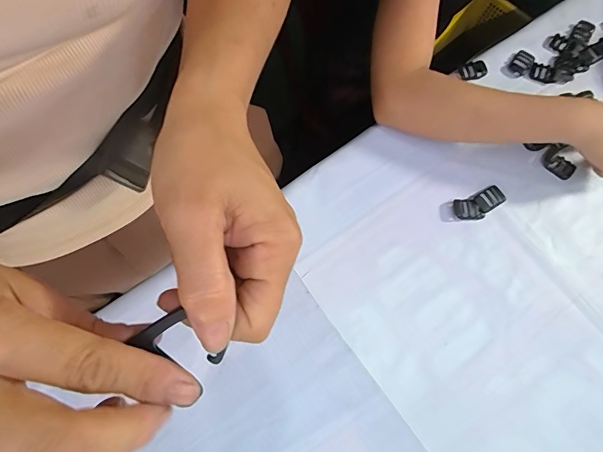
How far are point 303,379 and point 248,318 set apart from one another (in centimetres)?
30.3

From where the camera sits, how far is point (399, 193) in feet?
1.662

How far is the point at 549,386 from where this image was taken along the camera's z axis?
0.447 m

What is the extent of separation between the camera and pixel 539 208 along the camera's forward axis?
19.83 inches

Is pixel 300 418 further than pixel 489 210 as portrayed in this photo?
No

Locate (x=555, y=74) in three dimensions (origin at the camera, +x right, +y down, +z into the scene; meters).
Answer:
(0.346, -0.206, 0.564)

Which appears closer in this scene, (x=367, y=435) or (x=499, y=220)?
(x=367, y=435)

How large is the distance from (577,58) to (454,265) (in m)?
0.364

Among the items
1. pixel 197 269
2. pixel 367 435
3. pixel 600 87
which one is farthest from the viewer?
pixel 600 87

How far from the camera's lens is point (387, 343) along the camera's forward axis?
45.2 cm

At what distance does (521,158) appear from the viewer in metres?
0.540

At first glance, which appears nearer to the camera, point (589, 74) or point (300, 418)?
point (300, 418)

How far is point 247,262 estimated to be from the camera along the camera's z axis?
0.570 ft

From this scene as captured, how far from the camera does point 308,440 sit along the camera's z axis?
16.73 inches

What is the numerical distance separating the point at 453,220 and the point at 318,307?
0.194 metres

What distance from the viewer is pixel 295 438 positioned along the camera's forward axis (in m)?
0.425

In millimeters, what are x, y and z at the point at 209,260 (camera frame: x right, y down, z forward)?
(-34, 13, 156)

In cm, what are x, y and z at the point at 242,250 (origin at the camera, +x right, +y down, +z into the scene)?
(-2.5, 1.0, 17.5)

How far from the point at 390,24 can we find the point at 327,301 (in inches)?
13.24

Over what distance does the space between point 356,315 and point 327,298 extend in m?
0.036

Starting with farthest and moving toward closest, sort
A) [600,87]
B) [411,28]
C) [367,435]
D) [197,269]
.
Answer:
[600,87], [411,28], [367,435], [197,269]

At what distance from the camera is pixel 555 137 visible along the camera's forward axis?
1.490ft

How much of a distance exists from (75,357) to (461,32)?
3.136ft
